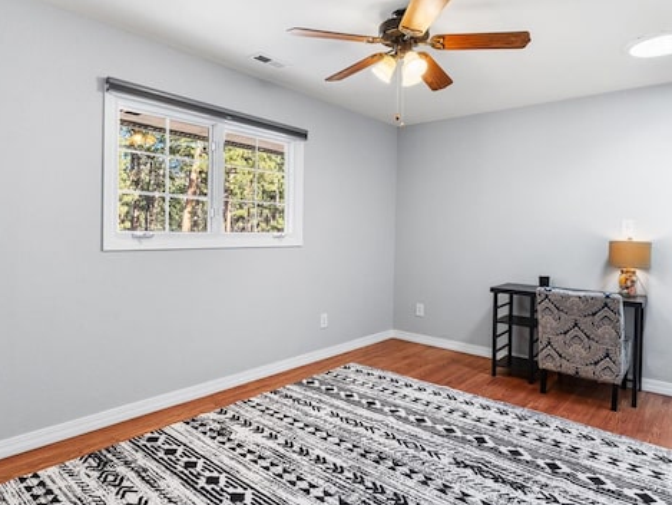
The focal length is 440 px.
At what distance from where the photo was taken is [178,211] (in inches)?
122

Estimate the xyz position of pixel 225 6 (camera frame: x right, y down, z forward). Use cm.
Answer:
(-60, -135, 235)

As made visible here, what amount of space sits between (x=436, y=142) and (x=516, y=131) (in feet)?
2.79

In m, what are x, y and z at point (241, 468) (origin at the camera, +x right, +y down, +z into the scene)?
(-0.47, 1.08, 2.25)

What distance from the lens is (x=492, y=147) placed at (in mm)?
4193

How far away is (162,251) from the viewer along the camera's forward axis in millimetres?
2962

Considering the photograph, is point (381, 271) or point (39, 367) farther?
point (381, 271)

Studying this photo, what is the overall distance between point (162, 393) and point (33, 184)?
5.00ft

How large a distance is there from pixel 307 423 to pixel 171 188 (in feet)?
5.94

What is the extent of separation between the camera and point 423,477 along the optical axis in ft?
7.15

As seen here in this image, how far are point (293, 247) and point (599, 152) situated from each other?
2749 mm

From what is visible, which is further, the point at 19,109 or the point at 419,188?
the point at 419,188

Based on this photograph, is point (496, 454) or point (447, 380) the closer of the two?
point (496, 454)

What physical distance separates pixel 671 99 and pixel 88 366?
450 cm

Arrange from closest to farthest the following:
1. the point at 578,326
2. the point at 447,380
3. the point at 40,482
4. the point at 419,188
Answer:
1. the point at 40,482
2. the point at 578,326
3. the point at 447,380
4. the point at 419,188

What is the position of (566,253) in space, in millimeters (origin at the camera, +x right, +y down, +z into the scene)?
(2053, 2, 3795)

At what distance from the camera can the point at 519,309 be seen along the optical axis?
4.05 metres

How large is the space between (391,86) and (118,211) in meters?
2.28

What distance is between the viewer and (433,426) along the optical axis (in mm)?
2715

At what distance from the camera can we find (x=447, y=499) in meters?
2.00

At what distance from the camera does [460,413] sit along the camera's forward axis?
291 centimetres

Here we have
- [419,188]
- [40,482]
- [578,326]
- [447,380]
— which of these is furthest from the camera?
[419,188]

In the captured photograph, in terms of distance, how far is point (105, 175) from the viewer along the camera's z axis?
2668mm
